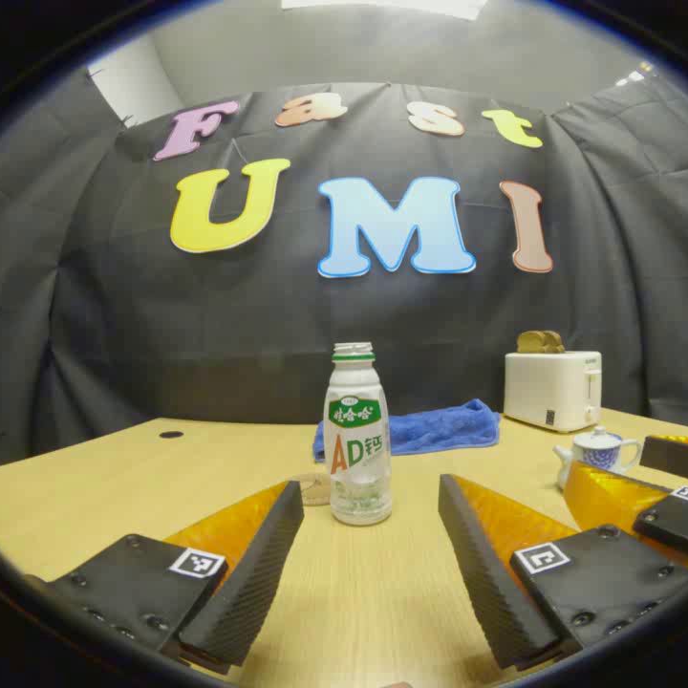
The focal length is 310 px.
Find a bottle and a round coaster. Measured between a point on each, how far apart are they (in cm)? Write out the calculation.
Bottle: at (354, 404), depth ≈ 27.9 cm
Round coaster: at (316, 481), depth ≈ 39.8 cm
Offset in the image plane ≈ 16.5 cm
Depth offset = 39.8 - 27.9 = 11.9 cm
Total distance = sqrt(offset in the image plane^2 + depth offset^2) = sqrt(16.5^2 + 11.9^2) = 20.3 cm
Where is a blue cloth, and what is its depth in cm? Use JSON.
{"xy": [461, 426], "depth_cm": 55.4}
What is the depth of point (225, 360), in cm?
69.8
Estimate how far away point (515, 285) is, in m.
0.739
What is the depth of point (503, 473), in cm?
38.3
